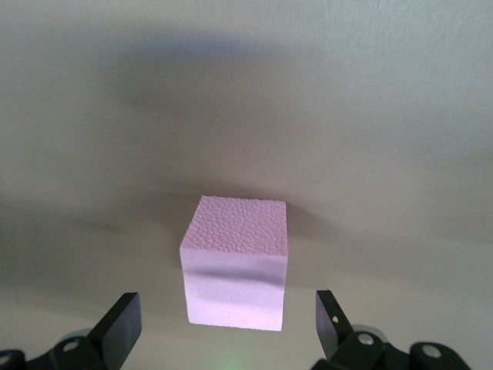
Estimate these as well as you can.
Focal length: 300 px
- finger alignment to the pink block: right by 0.1 in; up by 1.1 in
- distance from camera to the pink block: 6.2 in
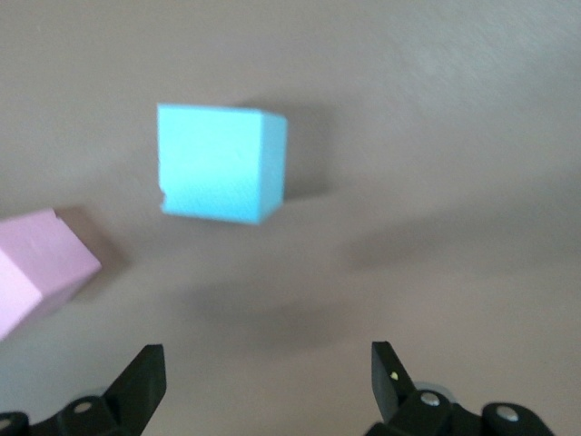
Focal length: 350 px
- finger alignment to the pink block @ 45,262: left by 6.5 in; up by 0.7 in
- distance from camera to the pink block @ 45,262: 9.9 in
